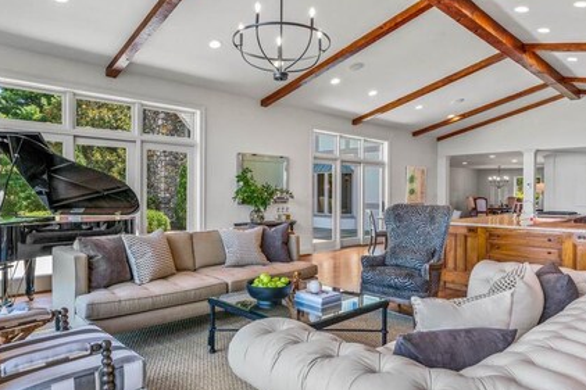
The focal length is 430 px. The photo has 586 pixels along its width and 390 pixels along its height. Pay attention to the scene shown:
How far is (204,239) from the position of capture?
4639 mm

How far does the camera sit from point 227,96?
24.0 feet

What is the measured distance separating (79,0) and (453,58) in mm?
5572

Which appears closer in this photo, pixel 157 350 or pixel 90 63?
pixel 157 350

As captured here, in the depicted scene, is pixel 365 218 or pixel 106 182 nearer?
pixel 106 182

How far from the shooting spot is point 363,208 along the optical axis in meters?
10.1

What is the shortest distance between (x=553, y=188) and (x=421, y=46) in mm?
7799

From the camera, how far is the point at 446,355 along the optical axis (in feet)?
4.86

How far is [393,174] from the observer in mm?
10726

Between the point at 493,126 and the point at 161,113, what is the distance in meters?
8.42

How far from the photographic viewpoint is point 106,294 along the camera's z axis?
3412mm

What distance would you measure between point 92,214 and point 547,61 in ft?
24.6

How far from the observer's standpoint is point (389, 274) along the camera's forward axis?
4236 millimetres

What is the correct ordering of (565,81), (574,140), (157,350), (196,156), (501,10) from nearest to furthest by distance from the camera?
1. (157,350)
2. (501,10)
3. (196,156)
4. (565,81)
5. (574,140)

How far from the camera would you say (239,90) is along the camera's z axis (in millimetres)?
7248

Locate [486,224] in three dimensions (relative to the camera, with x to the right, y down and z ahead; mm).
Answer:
(2504, 376, 5573)

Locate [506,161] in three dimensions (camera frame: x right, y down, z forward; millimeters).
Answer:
(6998, -1094, 14148)

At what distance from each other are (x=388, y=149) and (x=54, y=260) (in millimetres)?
8301

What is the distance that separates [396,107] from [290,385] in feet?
27.2

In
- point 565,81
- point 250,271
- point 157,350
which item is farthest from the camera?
point 565,81

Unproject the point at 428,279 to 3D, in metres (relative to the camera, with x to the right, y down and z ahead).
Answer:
(1.28, 0.80, 4.09)

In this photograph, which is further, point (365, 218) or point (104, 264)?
point (365, 218)

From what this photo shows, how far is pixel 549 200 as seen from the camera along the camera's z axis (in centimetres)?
1204
